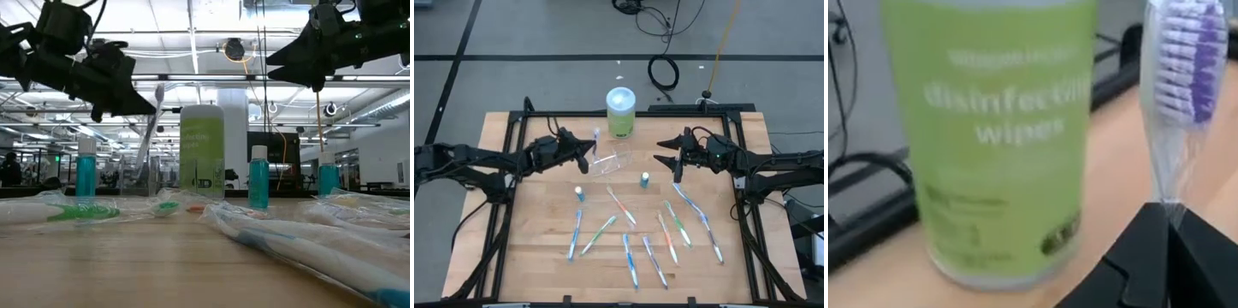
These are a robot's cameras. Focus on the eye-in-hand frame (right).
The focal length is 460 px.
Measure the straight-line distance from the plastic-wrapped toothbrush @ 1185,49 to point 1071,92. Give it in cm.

roughly 13.8 centimetres

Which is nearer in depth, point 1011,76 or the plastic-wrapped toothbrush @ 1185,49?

The closer one is the plastic-wrapped toothbrush @ 1185,49.

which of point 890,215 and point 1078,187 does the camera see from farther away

Point 890,215 sits farther back.

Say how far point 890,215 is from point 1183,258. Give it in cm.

The distance is about 28.4 centimetres.

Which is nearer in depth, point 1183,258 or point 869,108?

Point 1183,258, it seems.

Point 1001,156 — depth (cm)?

About 23.6 centimetres from the camera.

